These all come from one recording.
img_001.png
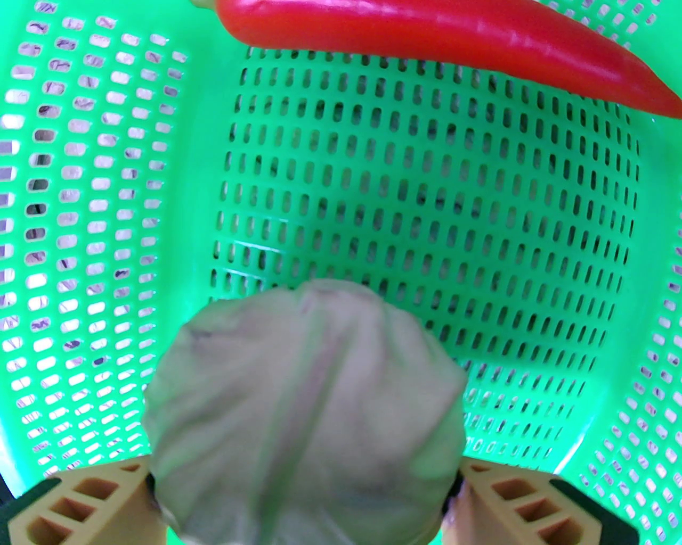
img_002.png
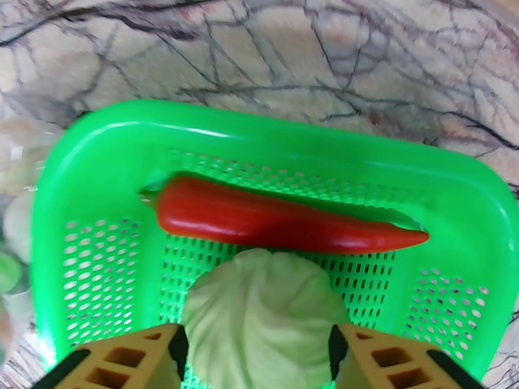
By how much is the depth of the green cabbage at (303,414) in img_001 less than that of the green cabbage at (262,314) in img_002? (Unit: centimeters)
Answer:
6.5 cm
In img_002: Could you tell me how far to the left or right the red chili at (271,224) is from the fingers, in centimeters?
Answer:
0.4 cm to the right
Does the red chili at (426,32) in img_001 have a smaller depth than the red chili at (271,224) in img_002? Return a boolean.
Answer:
true
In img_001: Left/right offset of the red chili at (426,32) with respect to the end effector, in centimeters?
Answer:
3.1 cm to the right
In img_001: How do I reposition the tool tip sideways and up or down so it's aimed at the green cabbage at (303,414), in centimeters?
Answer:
0.3 cm to the left; 3.2 cm up
